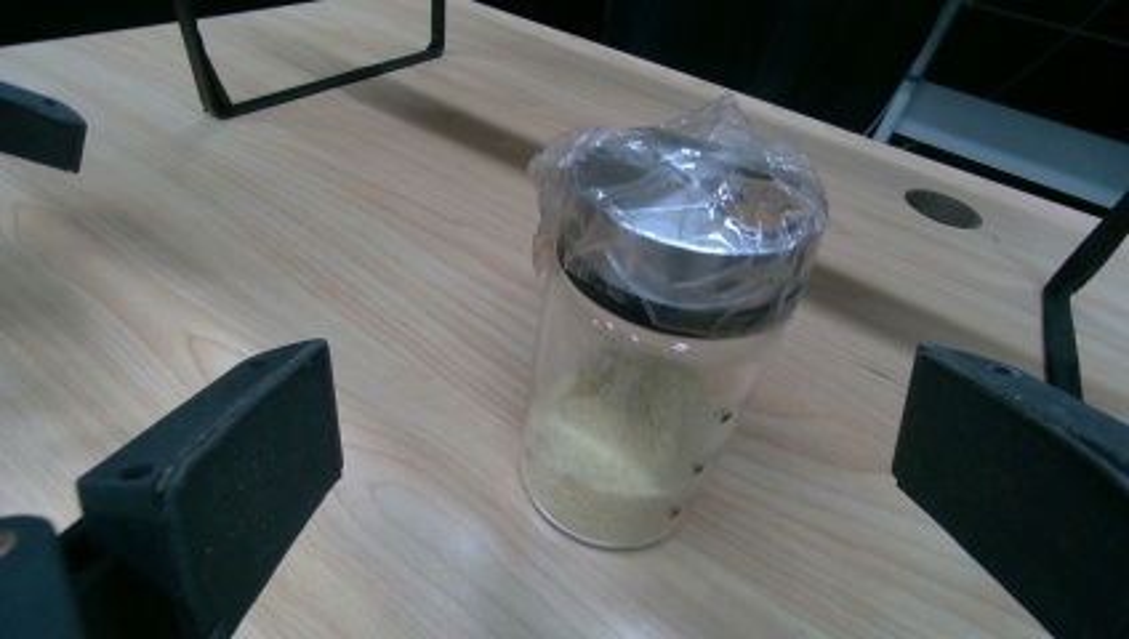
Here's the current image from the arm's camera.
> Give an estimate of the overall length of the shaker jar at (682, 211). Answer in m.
0.115 meters or so.
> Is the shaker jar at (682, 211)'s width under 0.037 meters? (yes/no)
No
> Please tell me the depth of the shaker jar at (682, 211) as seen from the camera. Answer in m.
The depth is 0.111 meters.
